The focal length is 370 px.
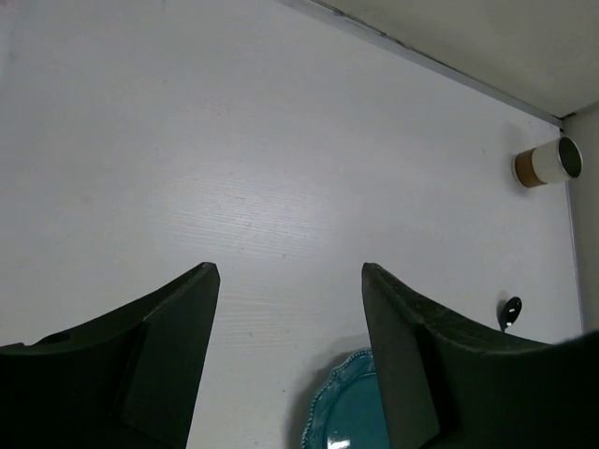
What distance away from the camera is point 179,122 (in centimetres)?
38.5

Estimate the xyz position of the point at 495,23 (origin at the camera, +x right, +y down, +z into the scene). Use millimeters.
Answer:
(295, -314, 553)

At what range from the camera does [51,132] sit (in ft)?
1.077

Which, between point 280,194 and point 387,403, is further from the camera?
point 280,194

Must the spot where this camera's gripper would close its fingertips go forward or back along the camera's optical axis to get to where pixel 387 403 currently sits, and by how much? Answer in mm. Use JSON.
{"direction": "back", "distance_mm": 44}

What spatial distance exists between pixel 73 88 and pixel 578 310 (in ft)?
2.914

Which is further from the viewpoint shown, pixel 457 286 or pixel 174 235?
pixel 457 286

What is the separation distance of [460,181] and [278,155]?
32.5cm

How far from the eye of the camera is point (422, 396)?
75mm

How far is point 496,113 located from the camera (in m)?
0.673

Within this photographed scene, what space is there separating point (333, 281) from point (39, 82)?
359 millimetres

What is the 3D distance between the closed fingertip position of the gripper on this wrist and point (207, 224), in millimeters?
250

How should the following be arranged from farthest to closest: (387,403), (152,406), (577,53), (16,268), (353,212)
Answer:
(577,53)
(353,212)
(16,268)
(387,403)
(152,406)

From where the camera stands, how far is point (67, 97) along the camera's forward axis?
0.339 m

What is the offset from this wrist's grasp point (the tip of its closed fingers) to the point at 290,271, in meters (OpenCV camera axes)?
(-0.007, 0.032, 0.271)

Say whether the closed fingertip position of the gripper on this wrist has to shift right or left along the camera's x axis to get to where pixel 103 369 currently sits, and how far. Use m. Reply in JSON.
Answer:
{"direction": "left", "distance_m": 0.029}

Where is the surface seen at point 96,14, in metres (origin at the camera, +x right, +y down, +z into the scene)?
(-0.206, -0.216, 0.363)

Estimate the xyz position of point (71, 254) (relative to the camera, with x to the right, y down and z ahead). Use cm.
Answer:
(-20.4, 2.2, 32.2)

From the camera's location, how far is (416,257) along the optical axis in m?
0.517

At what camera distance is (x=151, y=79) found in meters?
0.378

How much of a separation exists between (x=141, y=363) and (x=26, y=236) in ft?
1.000

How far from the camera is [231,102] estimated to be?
1.367 ft

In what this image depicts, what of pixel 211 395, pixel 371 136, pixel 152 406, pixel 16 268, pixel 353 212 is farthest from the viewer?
pixel 371 136

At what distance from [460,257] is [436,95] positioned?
26.6cm

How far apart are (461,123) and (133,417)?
660mm

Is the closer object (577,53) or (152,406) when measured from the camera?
(152,406)

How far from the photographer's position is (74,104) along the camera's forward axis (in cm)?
34.1
